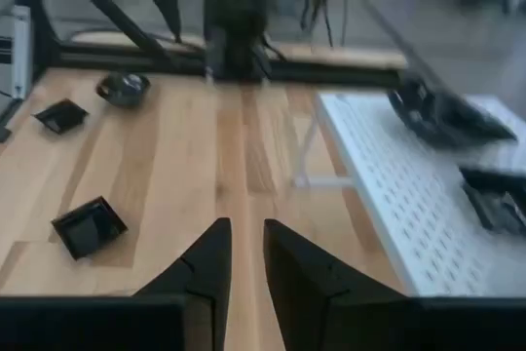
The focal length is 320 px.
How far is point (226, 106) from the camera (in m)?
0.557
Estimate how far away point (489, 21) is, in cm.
353.1
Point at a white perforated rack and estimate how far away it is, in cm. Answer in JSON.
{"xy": [454, 259], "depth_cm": 21.7}
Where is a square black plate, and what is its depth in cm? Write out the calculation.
Pixel: (91, 225)
Edges: (63, 242), (113, 211)
Size in the image = sqrt((113 - 63)**2 + (242 - 211)**2) = 59 px
Real size ~ 6.2 cm
Depth = focal length * real size / size in the image = 320 * 6.2 / 59 = 33.6 cm
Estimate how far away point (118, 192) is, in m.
0.407
